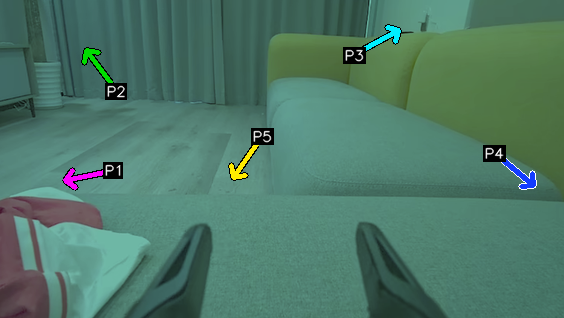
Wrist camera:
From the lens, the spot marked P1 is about 5 ft away.
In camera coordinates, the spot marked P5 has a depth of 5 ft.
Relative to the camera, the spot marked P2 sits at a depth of 12 ft.
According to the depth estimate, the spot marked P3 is 9 ft from the camera.
